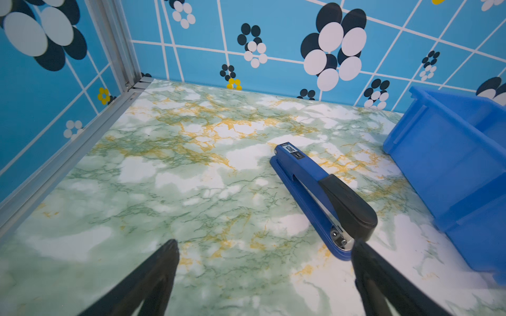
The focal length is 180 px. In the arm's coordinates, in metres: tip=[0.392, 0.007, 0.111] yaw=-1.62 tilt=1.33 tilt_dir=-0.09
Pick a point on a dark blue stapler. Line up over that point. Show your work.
Dark blue stapler: pixel (323, 191)
Going straight down, the gripper lands at: (244, 297)
Offset right in the image ≈ 0.077 m
Offset up in the image ≈ 0.080 m
Image right, in the arm's axes = (cos(yaw), sin(yaw)) = (cos(-1.62), sin(-1.62)) = (-0.049, -0.999)
Image up, in the arm's axes = (-sin(yaw), cos(yaw)) = (0.999, -0.049)
Move = offset right · image right + offset up · image up = 0.077 · (-0.049, -0.999) + 0.080 · (0.999, -0.049) = (0.076, -0.081) m
Target = tip + move = (0.392, 0.007) + (0.076, -0.081) = (0.468, -0.074) m
Length of the move = √(0.076² + (-0.081)²) = 0.111 m
Lined up before moving (within 0.02 m)? 0.111 ≥ 0.02, so no
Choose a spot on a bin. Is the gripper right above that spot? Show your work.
Bin: pixel (443, 153)
Going straight down, the gripper lands at: (244, 297)
Offset right in the image ≈ 0.259 m
Offset up in the image ≈ 0.138 m
Image right, in the arm's axes = (cos(yaw), sin(yaw)) = (cos(-1.62), sin(-1.62)) = (-0.049, -0.999)
Image up, in the arm's axes = (-sin(yaw), cos(yaw)) = (0.999, -0.049)
Move = offset right · image right + offset up · image up = 0.259 · (-0.049, -0.999) + 0.138 · (0.999, -0.049) = (0.125, -0.266) m
Target = tip + move = (0.392, 0.007) + (0.125, -0.266) = (0.517, -0.259) m
Length of the move = √(0.125² + (-0.266)²) = 0.294 m
Lined up (within 0.02 m)? 0.294 ≥ 0.02, so no
